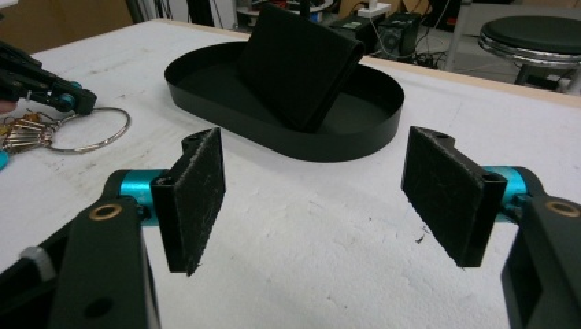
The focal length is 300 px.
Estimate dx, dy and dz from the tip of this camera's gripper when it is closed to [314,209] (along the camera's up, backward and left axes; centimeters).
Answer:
(-2.7, -11.0, -0.9)

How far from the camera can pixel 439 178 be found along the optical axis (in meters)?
0.09

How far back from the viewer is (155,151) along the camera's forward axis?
0.29m

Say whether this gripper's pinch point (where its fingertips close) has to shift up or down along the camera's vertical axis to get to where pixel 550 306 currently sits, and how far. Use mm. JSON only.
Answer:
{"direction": "down", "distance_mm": 20}

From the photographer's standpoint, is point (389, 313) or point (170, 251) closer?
point (170, 251)

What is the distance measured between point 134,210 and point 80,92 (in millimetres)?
337

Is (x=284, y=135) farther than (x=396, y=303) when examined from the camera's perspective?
Yes

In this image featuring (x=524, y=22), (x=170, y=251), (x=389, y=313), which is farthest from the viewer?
(x=524, y=22)

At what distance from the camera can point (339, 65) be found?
266mm

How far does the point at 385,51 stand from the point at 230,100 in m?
1.54

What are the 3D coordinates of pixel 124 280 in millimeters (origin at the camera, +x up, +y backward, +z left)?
(-20, -52, 29)

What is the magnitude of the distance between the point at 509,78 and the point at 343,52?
6.464ft

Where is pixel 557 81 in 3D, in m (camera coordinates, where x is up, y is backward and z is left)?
(0.452, -1.621, -1.461)

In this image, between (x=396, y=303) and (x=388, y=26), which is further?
(x=388, y=26)

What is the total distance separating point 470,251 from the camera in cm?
8.0

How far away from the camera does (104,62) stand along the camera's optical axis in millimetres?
488

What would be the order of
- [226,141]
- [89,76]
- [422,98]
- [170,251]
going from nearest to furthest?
[170,251]
[226,141]
[422,98]
[89,76]

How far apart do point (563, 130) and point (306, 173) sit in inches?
9.93

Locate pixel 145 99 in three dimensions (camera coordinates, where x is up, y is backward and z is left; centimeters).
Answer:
(8.2, -37.5, 18.2)

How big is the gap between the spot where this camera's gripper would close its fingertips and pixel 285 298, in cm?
9.3

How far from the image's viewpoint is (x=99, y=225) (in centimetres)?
6.5

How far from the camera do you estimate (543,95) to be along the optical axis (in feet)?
1.11

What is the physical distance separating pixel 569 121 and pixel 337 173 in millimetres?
248

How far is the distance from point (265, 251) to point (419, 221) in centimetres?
11.0

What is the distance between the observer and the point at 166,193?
2.95 inches

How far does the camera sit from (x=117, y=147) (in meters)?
0.30

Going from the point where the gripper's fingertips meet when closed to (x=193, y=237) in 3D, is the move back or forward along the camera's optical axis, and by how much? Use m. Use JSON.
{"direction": "back", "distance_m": 0.026}
